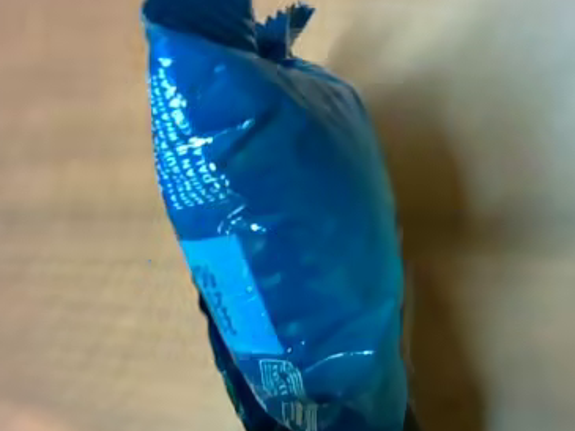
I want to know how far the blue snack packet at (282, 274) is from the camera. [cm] approximately 6.5 centimeters
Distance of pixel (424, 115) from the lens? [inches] approximately 4.9 inches
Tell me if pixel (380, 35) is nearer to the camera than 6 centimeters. no
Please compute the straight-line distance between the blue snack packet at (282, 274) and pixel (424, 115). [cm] approximately 7.5 centimeters
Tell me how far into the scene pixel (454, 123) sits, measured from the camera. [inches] approximately 4.8 inches
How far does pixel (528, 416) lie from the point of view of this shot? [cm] approximately 12.3 centimeters
